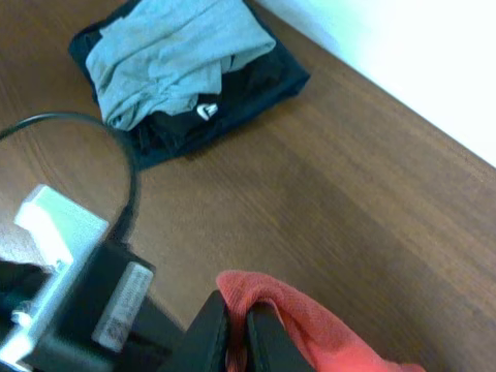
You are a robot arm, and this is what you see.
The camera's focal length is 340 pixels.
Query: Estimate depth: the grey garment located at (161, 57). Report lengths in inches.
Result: 16.0
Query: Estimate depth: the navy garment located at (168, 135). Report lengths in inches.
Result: 16.8
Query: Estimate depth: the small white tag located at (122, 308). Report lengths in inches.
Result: 4.5
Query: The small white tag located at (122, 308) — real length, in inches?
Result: 1.2
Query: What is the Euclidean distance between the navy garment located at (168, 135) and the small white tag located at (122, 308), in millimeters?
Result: 333
